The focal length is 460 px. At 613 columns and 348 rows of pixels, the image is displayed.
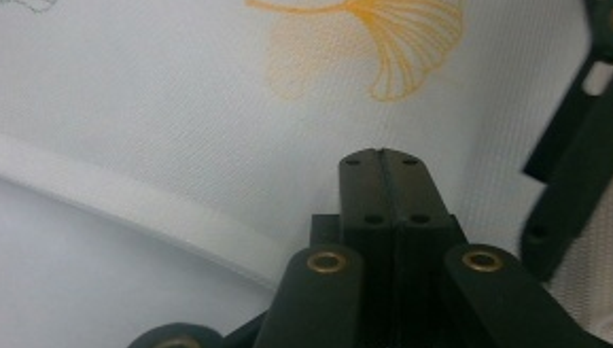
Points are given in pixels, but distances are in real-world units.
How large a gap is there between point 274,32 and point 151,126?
0.042m

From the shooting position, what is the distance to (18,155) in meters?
0.119

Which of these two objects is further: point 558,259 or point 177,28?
point 177,28

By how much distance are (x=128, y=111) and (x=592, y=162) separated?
108 millimetres

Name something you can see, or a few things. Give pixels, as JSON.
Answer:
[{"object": "mesh bag", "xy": [217, 85]}]

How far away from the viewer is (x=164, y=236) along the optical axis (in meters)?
0.106

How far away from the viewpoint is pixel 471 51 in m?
0.126

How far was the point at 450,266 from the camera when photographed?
5.8cm

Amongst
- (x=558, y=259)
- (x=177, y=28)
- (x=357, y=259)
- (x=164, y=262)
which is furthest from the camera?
(x=177, y=28)

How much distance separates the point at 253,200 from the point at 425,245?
2.19 inches

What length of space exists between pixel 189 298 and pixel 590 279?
0.092 meters

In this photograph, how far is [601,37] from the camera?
0.083 metres

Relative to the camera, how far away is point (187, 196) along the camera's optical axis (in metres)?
0.110

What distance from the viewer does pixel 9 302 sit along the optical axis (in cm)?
10.7

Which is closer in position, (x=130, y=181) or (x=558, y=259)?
(x=558, y=259)

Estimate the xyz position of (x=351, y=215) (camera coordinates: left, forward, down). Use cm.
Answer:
(-0.7, 6.8, 0.6)

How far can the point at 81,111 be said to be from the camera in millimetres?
123

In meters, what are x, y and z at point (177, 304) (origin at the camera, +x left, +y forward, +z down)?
(0.029, 0.104, 0.029)
